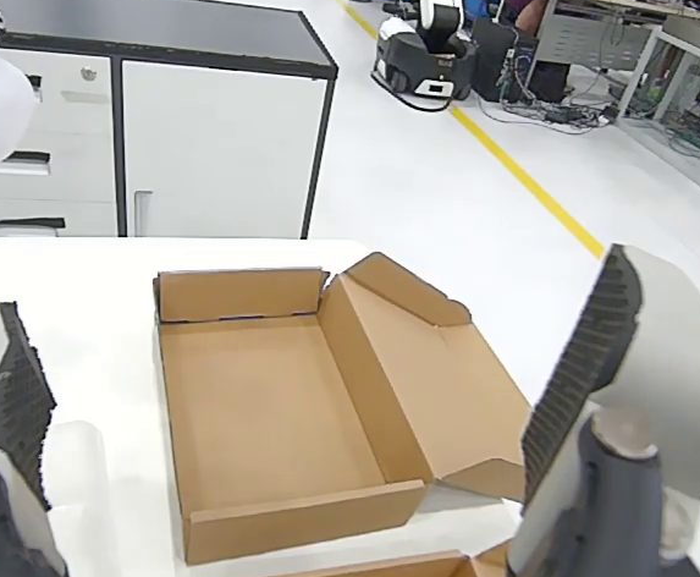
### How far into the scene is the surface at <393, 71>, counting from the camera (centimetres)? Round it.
357 centimeters

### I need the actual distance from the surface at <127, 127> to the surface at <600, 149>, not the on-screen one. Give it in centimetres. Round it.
324 centimeters

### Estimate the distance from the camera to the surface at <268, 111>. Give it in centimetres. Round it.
102 centimeters

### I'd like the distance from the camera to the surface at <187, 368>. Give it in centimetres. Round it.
65 centimeters

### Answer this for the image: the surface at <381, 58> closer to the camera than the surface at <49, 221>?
No

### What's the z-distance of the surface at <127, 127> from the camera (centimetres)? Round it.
99 centimeters

